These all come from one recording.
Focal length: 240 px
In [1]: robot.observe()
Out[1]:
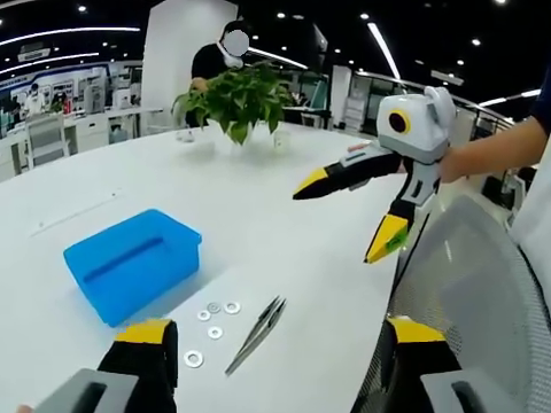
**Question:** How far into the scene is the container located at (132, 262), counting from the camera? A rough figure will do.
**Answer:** around 12 inches

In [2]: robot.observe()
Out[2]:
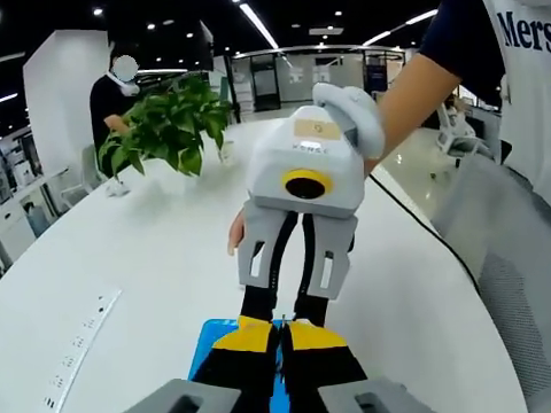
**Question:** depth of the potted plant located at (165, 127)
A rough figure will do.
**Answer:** around 21 inches

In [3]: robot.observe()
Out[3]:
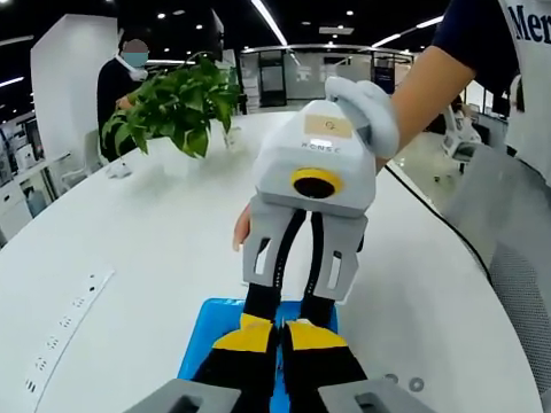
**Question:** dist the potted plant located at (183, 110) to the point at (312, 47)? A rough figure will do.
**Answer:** around 257 inches

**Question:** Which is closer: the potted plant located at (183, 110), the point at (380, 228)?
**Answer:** the point at (380, 228)

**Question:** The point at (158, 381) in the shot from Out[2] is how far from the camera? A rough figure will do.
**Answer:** around 8 inches

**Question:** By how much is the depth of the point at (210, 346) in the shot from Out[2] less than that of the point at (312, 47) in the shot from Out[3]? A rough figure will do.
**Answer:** 208 inches

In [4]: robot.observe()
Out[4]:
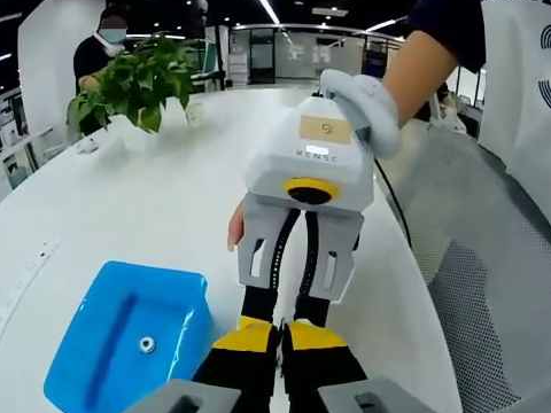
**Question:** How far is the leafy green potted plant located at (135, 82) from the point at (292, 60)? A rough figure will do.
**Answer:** around 249 inches

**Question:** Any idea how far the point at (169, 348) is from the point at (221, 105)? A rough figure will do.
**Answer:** around 47 inches

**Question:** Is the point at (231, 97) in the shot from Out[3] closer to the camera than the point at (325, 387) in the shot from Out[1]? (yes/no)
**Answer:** no

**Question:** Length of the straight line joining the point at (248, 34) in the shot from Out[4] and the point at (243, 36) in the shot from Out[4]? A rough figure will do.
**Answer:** around 5 inches

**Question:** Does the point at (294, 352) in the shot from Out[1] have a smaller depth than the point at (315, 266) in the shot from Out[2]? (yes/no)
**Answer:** no

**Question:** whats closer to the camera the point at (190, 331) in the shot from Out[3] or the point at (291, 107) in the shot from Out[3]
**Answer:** the point at (190, 331) in the shot from Out[3]

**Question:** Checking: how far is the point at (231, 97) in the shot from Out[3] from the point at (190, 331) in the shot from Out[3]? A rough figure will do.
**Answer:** around 22 inches

